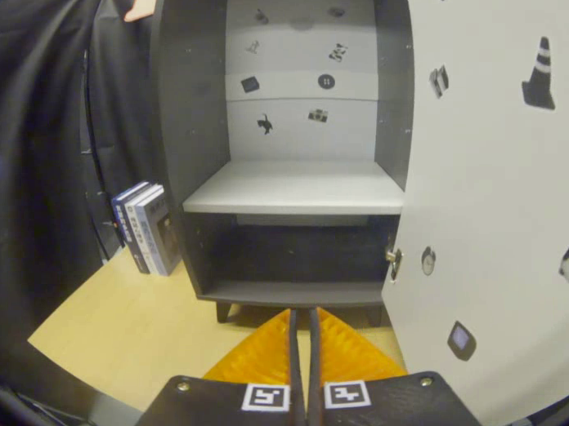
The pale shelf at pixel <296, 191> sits 16.7 inches from the camera.
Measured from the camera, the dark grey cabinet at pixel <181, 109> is 14.5 inches away.
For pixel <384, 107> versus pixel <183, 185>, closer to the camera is pixel <183, 185>.
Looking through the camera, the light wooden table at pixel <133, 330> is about 19.1 inches away.
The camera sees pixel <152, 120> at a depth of 12.3 inches.
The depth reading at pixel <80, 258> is 35.0 inches.
